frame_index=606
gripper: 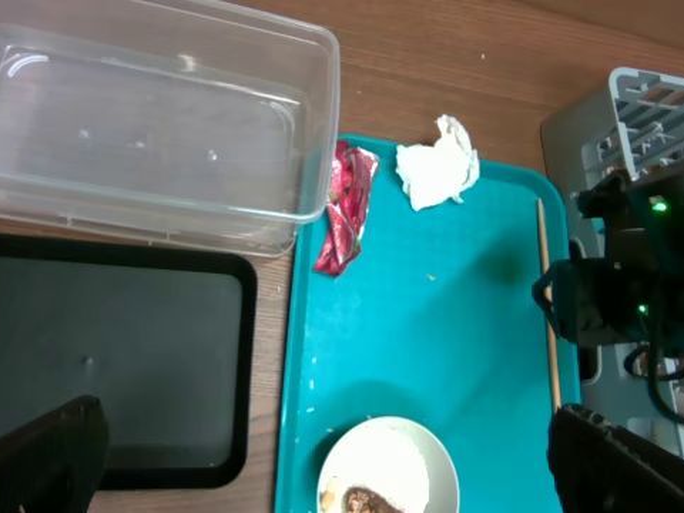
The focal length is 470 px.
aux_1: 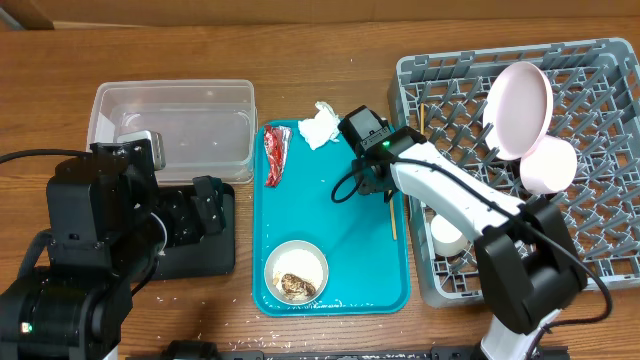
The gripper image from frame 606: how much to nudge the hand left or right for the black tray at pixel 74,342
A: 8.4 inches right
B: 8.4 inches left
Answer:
B
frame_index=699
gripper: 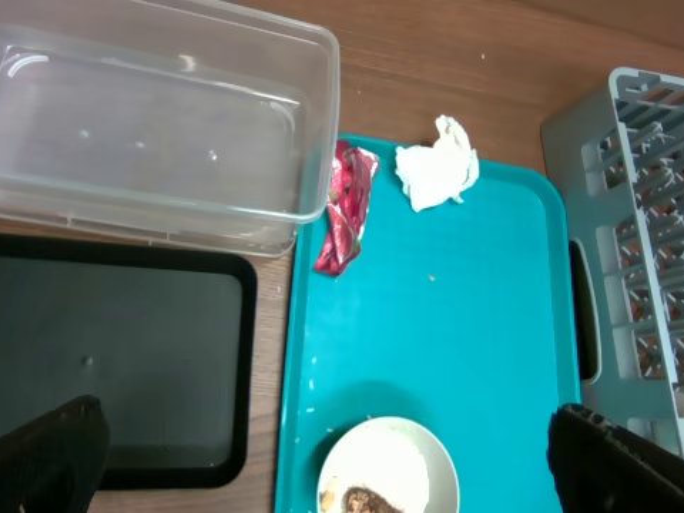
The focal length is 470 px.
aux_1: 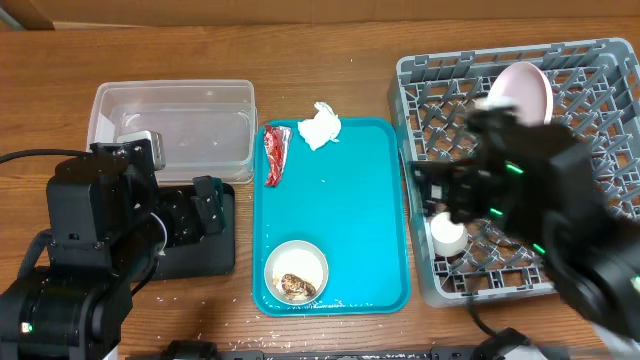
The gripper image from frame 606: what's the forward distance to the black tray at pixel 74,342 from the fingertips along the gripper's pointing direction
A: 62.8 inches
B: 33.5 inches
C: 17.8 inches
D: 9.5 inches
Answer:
D
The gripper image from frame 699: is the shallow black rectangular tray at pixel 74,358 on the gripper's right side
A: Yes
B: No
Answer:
B
